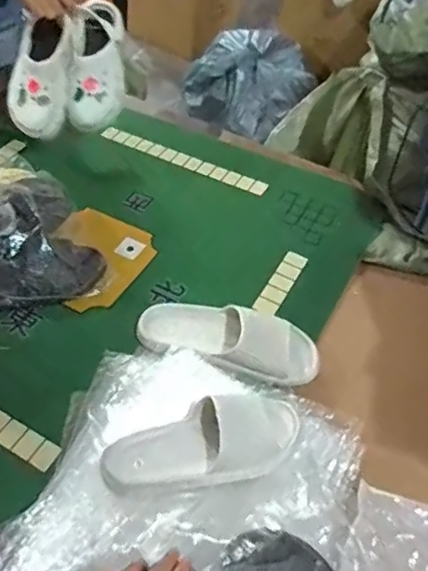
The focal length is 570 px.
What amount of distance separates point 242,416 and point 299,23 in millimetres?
1837

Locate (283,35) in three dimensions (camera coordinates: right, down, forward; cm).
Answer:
(25.4, -92.2, 210.3)

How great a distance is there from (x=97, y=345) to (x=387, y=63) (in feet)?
4.199

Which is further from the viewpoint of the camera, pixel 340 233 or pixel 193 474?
pixel 340 233

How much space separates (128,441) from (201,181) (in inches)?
22.97

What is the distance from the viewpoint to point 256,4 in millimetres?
2405

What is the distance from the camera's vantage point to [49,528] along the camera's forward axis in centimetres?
65.9

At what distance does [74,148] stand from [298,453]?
0.754m

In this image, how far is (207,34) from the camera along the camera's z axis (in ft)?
7.585

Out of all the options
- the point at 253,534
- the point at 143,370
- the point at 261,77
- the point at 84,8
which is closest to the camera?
the point at 253,534

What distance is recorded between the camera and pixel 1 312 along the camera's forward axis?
867 mm

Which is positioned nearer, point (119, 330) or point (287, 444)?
point (287, 444)

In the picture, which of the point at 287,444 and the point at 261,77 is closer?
the point at 287,444

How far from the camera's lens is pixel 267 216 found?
3.464 feet

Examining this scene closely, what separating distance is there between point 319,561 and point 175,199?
73.1 centimetres

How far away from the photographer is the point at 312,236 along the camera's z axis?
102.0cm

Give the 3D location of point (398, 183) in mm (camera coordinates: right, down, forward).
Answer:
(549, -305, 1718)

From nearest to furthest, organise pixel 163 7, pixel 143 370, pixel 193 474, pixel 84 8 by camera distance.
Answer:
pixel 193 474, pixel 143 370, pixel 84 8, pixel 163 7

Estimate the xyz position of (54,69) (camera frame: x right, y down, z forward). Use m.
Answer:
(-0.300, -0.406, 1.050)

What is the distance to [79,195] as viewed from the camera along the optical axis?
1151 millimetres

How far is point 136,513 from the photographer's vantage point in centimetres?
66.7

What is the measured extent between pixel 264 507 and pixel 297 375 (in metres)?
0.221

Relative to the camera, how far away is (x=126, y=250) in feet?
3.240
